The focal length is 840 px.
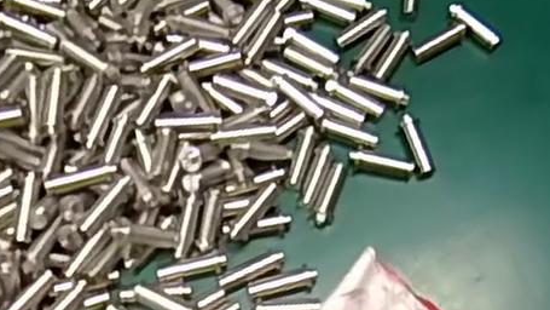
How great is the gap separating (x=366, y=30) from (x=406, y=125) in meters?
0.04

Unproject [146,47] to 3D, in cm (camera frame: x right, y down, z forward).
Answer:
(-4.2, -3.6, 28.3)

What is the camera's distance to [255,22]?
11.15 inches

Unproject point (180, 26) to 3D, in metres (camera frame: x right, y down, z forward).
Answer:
(-0.031, -0.042, 0.278)

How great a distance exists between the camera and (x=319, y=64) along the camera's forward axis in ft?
0.92

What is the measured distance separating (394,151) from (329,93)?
0.03m

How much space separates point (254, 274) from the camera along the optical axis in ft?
0.83

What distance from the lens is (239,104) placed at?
276 mm

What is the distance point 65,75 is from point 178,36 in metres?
0.04

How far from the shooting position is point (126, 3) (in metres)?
0.29

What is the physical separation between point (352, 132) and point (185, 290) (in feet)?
0.24

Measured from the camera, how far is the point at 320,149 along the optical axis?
0.27 m

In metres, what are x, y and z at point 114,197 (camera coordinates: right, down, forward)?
(-0.047, 0.013, 0.252)

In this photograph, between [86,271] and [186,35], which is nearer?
[86,271]

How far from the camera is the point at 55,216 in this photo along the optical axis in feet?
0.83

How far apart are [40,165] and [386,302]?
0.372 feet

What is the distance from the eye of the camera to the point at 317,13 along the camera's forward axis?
0.29 metres

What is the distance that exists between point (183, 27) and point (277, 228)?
7.4 cm

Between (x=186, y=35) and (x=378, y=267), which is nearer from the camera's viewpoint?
(x=378, y=267)

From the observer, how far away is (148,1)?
0.29 meters
